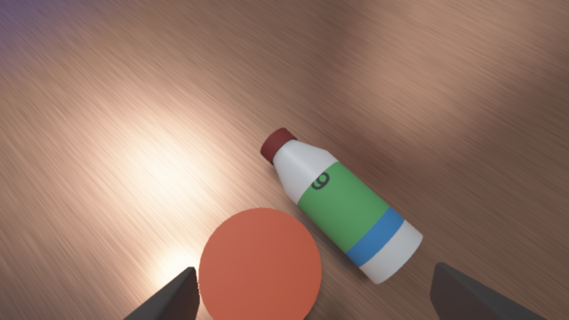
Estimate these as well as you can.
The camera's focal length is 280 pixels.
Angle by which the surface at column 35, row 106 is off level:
0°
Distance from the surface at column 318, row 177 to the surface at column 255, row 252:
0.08 m
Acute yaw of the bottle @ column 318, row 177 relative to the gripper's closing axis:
47°
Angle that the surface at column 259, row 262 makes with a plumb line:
90°
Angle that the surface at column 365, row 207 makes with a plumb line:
83°
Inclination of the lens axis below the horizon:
65°
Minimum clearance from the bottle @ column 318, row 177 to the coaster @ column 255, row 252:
0.01 m
